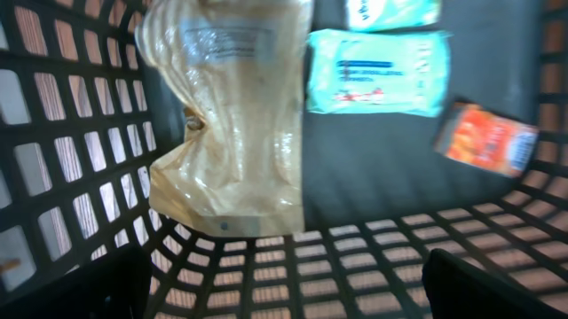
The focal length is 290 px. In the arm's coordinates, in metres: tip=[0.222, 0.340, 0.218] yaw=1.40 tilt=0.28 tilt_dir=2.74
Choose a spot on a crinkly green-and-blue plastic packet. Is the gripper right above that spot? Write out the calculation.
Crinkly green-and-blue plastic packet: pixel (382, 73)
Where the gripper would land: (271, 165)
Error right in the picture ≈ 0.096 m
Error up in the picture ≈ 0.080 m
Picture right, in the arm's axes = (cos(yaw), sin(yaw)) = (cos(1.40), sin(1.40)) = (0.170, 0.985)
Picture up, in the arm's axes = (-sin(yaw), cos(yaw)) = (-0.985, 0.170)
Move = error right × picture right + error up × picture up = 0.096 × (0.170, 0.985) + 0.080 × (-0.985, 0.170) = (-0.062, 0.108) m
Goal = tip + move = (0.222, 0.340) + (-0.062, 0.108) = (0.160, 0.448) m
Length of the move = √((-0.062)² + 0.108²) = 0.125 m
Lined up (within 0.02 m)? 0.125 ≥ 0.02, so no
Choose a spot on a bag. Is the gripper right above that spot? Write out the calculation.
Bag: pixel (224, 45)
Where the gripper would land: (271, 165)
Error right in the picture ≈ -0.036 m
Error up in the picture ≈ 0.095 m
Picture right, in the arm's axes = (cos(yaw), sin(yaw)) = (cos(1.40), sin(1.40)) = (0.170, 0.985)
Picture up, in the arm's axes = (-sin(yaw), cos(yaw)) = (-0.985, 0.170)
Move = error right × picture right + error up × picture up = -0.036 × (0.170, 0.985) + 0.095 × (-0.985, 0.170) = (-0.100, -0.019) m
Goal = tip + move = (0.222, 0.340) + (-0.100, -0.019) = (0.122, 0.321) m
Length of the move = √((-0.100)² + (-0.019)²) = 0.102 m
Lined up (within 0.02 m)? 0.102 ≥ 0.02, so no
